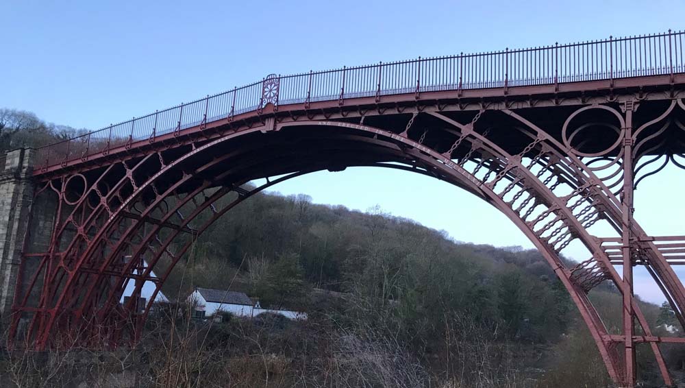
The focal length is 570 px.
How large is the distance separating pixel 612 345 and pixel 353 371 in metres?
7.30

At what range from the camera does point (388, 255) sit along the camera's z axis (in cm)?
3712

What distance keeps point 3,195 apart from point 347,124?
14381 mm

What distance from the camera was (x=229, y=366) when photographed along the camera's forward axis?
468 inches

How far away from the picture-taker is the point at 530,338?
1645 inches

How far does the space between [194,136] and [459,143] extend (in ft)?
27.1

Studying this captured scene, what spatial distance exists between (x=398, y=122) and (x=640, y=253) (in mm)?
6167

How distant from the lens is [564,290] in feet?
164

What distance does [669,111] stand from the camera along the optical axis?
9711mm

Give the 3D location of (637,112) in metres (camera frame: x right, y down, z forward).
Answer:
(5.54, -1.54, 10.64)

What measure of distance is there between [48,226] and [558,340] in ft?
119

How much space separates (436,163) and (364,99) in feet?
7.84

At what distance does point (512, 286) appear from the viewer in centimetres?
4200

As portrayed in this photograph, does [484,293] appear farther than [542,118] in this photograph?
Yes

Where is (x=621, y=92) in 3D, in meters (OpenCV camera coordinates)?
(5.00, -1.81, 10.13)

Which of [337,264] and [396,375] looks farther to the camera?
[337,264]

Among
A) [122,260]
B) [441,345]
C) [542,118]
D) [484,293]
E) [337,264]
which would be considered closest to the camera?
[542,118]

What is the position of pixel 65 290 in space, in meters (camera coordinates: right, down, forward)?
(-8.98, 3.12, 18.36)

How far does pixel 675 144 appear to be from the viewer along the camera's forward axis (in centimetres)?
1092

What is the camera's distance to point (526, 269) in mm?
76875

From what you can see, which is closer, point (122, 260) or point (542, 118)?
point (542, 118)

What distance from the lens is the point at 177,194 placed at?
62.5 ft

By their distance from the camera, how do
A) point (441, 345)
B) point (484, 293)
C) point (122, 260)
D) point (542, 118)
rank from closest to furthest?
point (542, 118) → point (122, 260) → point (441, 345) → point (484, 293)
